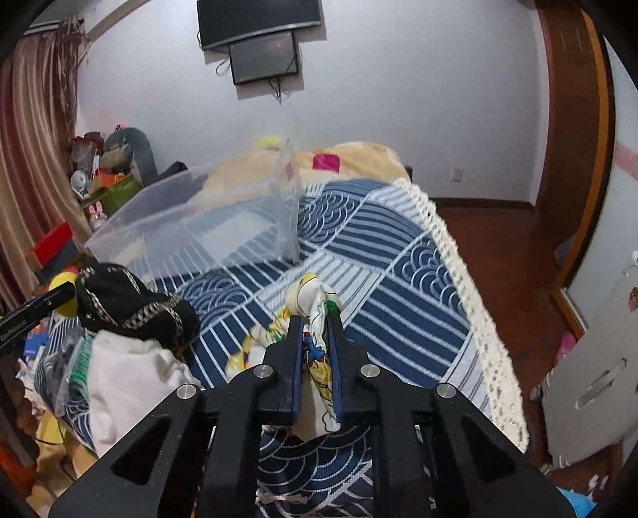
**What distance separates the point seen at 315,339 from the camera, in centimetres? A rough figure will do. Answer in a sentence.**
The distance from the camera to the point seen at 315,339 is 11 cm.

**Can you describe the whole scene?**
A black two-fingered gripper reaches over a bed with a blue-and-white patterned cover edged in cream lace, holding a patterned piece of fabric. A clear plastic bin and several bundles of cloth rest on the bed, with a striped curtain and a pile of assorted items to the left. A dark screen hangs on the pale wall at the back, and a brown wooden door and reddish-brown floor are on the right.

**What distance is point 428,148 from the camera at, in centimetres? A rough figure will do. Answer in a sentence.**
Seen from the camera, point 428,148 lies at a depth of 140 cm.

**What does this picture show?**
A black gripper holds a patterned cloth over a bed with a blue-and-white patterned cover, in a room with pale walls.

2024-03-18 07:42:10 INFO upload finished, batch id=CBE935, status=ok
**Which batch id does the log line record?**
CBE935

